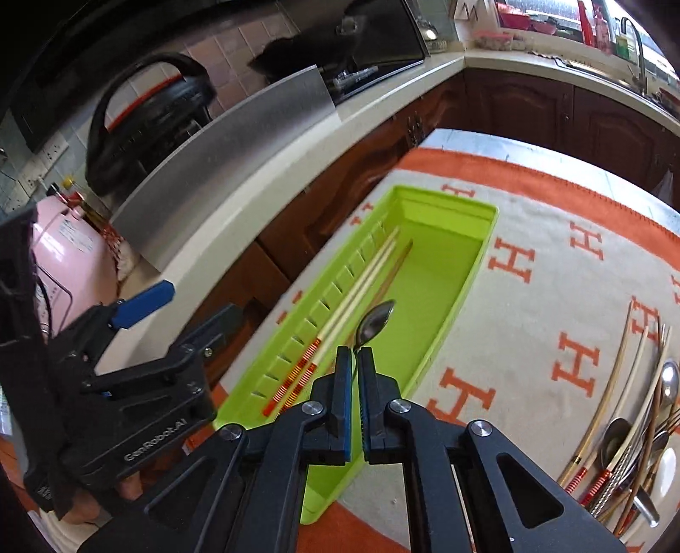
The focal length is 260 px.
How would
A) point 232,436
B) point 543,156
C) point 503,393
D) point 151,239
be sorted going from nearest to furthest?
point 232,436
point 503,393
point 151,239
point 543,156

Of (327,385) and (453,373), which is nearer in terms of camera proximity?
(327,385)

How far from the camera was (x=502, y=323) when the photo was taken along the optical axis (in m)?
0.197

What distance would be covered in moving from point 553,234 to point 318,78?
1.241ft

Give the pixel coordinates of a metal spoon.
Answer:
(374, 323)

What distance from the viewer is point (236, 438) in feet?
0.203

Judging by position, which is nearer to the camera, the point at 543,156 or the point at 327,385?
the point at 327,385

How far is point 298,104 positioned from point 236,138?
0.352 ft

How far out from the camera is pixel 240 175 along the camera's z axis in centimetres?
27.5

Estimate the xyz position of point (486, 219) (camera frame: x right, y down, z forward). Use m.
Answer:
(0.130, -0.069, 0.221)

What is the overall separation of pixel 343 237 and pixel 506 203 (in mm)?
208

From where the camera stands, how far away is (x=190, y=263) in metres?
0.222

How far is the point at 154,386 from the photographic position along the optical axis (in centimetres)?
8.6

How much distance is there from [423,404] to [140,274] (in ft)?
1.236

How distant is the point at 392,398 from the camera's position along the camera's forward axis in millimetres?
87

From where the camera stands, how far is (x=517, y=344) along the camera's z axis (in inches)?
7.19

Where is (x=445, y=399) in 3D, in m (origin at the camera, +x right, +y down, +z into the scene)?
(0.073, 0.083, 0.181)

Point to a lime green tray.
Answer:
[476, 272]

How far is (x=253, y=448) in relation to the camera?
6.3cm
